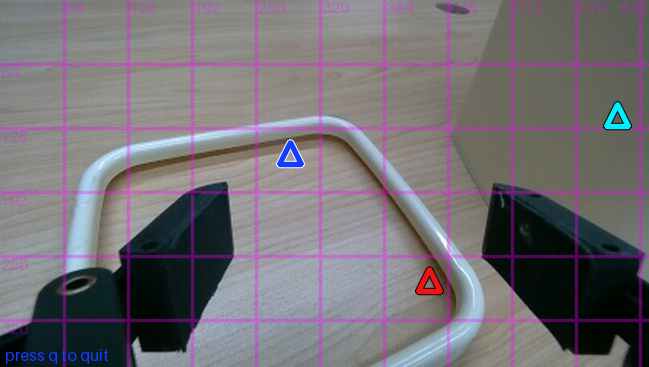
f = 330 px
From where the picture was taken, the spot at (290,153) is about eight inches away.
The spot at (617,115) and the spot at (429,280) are four inches apart.
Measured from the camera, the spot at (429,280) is six inches away.
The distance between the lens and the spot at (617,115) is five inches.
